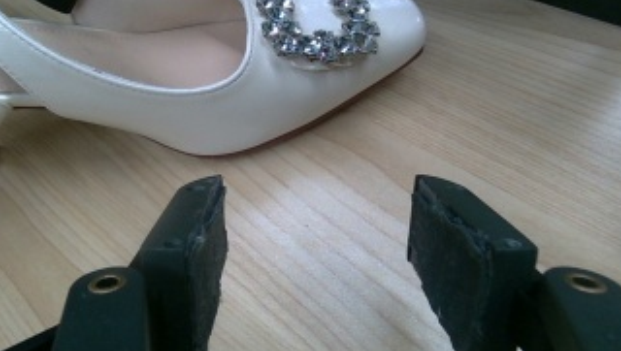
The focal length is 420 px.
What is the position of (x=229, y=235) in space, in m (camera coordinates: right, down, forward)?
(-0.030, 0.023, 0.157)

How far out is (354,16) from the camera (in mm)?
152

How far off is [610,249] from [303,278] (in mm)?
100

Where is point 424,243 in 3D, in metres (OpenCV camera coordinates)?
(0.025, 0.015, 0.095)

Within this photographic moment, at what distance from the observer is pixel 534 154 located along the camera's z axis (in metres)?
0.162

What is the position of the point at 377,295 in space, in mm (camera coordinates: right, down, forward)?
(22, 40, 140)

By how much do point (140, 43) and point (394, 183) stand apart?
126 mm

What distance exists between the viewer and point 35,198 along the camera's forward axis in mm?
175

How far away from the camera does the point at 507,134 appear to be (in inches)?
6.61

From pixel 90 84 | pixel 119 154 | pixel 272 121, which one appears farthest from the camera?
pixel 119 154

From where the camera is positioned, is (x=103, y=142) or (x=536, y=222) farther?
(x=103, y=142)

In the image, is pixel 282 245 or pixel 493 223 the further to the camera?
pixel 282 245

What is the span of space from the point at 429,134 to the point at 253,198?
74mm

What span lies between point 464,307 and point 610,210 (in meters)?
0.102

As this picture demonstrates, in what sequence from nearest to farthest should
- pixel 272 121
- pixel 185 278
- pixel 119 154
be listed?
1. pixel 185 278
2. pixel 272 121
3. pixel 119 154

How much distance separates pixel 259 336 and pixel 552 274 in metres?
0.094

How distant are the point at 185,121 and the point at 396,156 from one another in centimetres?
8.2

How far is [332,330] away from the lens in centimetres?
13.6

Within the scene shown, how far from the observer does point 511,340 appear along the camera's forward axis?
0.250 feet

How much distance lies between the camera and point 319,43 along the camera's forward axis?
145 millimetres

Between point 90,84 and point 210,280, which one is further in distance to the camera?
point 90,84

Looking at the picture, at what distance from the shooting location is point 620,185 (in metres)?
0.153

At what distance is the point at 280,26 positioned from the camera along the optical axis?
0.471ft
